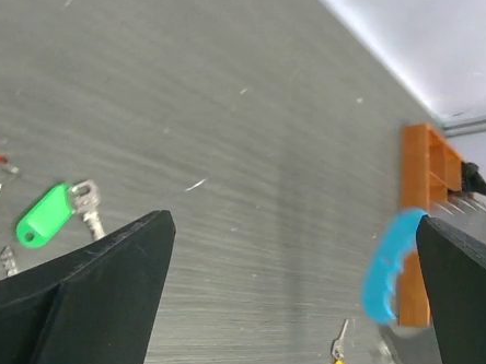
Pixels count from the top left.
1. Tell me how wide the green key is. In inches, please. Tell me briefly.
Measured across, the green key comes to 0.9 inches.
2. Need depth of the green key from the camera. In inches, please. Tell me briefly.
In this image, the depth of the green key is roughly 11.4 inches.
